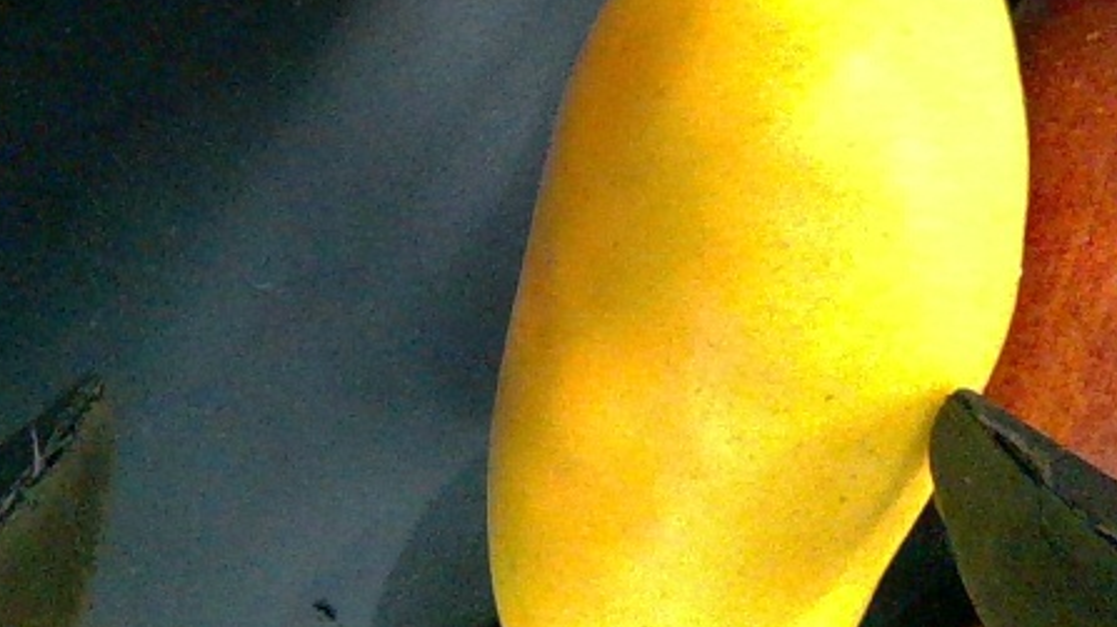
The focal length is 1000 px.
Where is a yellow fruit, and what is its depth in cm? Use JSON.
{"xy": [770, 266], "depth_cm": 9.5}
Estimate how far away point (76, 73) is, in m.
0.162
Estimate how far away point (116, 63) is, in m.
0.161
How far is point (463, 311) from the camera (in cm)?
16.4
